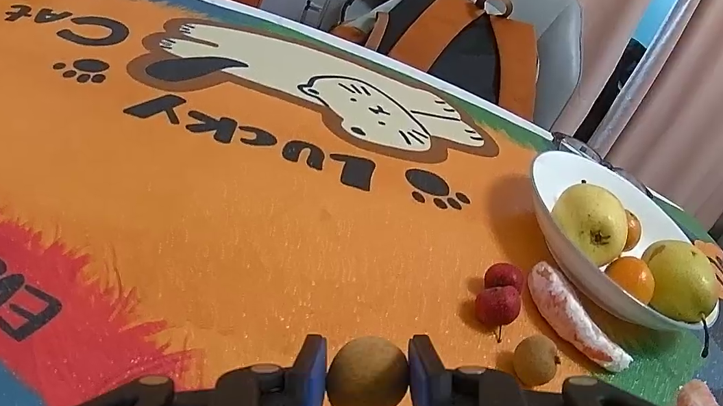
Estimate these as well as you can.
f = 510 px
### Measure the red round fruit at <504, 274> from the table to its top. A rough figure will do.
2 centimetres

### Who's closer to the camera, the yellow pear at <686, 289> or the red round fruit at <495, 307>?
the red round fruit

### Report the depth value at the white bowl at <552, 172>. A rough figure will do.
42 centimetres

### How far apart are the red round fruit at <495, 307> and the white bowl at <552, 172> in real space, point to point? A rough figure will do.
19 centimetres

